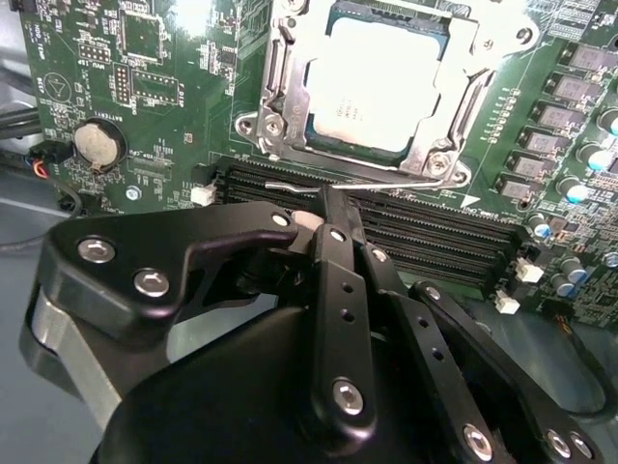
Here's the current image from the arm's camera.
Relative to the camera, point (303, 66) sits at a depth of 0.143 m.
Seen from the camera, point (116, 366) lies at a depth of 0.064 m.
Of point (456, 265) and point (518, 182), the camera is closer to point (518, 182).
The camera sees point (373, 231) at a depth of 0.184 m.
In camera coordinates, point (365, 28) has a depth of 0.133 m.
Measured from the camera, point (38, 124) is 0.188 m away.
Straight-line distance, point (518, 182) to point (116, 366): 0.158 m.
